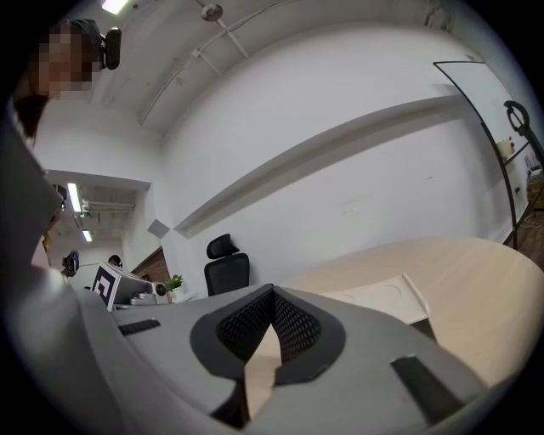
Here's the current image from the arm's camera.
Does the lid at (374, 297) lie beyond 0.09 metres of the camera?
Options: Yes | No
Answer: Yes
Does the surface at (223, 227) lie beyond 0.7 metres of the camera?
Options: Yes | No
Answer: Yes
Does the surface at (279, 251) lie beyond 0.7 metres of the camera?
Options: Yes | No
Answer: Yes
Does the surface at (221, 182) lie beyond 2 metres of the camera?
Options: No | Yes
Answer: No
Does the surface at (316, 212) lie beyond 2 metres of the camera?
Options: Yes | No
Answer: No
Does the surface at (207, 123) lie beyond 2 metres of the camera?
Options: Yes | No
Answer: No
